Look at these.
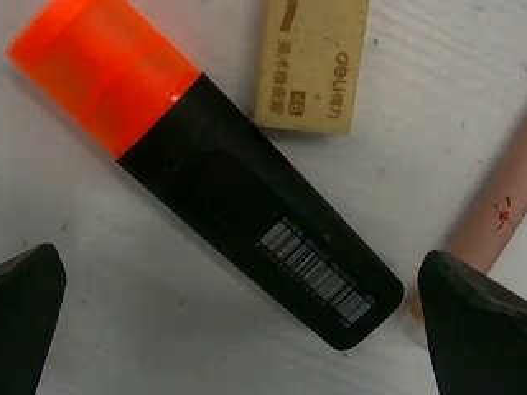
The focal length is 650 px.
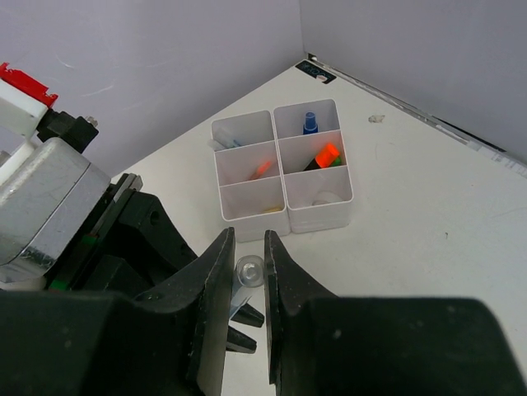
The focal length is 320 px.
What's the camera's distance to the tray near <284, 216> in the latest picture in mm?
448mm.
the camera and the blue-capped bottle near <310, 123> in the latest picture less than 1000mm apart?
Yes.
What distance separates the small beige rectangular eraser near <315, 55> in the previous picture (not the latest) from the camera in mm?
138mm.
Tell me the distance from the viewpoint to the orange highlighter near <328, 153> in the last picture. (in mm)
463mm.
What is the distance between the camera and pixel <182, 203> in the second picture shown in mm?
563mm.
